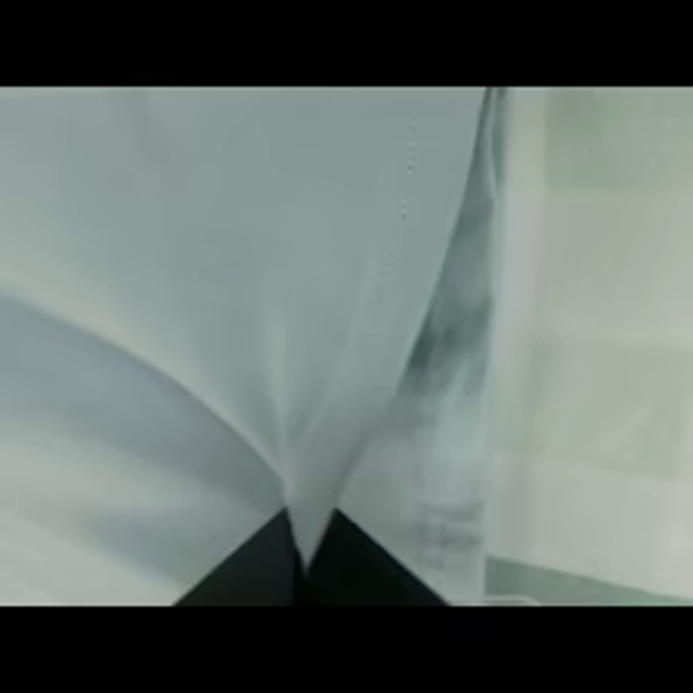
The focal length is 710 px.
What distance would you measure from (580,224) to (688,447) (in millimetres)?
70

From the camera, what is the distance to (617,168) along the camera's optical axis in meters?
0.171

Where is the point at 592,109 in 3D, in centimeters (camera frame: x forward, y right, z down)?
(16.7, 6.8, -6.5)

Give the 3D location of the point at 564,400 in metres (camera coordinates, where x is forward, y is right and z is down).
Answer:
(0.206, 0.077, 0.005)

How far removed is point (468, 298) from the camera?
0.207 m

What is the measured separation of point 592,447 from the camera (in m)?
0.209

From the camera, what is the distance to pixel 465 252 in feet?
0.662

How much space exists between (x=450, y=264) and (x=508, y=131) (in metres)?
0.041

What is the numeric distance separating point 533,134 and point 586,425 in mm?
84

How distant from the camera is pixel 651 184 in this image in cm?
16.9

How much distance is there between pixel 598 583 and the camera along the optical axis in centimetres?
23.1

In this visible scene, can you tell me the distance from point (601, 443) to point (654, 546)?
3.8 cm

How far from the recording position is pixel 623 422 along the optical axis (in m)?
0.201

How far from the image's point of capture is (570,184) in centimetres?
17.7

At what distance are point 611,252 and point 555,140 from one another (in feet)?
0.103

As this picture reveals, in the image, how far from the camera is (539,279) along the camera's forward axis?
0.192 metres

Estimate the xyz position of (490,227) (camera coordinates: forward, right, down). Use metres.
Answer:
(0.193, 0.052, -0.043)
